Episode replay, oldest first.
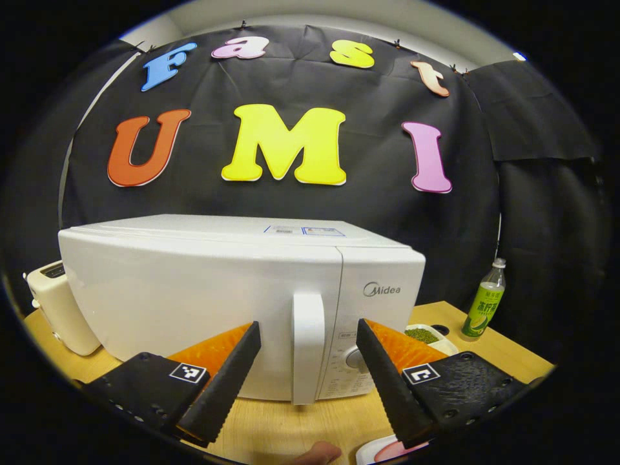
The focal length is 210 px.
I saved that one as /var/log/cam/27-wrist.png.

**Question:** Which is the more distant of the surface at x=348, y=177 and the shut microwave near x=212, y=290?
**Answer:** That would be the surface at x=348, y=177.

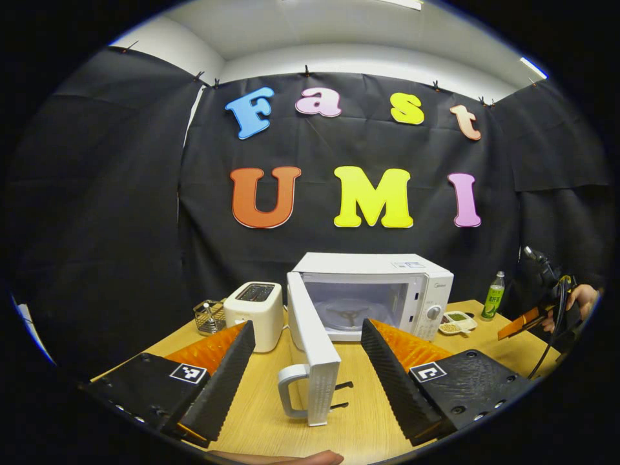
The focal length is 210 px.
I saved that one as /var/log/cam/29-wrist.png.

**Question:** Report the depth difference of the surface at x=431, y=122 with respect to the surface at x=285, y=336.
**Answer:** About 27.4 centimetres.

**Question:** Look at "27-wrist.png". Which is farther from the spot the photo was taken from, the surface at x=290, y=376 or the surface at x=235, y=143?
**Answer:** Probably the surface at x=235, y=143.

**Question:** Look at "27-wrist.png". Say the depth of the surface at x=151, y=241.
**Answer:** Around 12.5 centimetres.

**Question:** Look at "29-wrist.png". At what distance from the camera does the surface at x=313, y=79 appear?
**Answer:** About 80.7 centimetres from the camera.

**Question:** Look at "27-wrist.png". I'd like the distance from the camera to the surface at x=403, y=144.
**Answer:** About 55.6 centimetres from the camera.

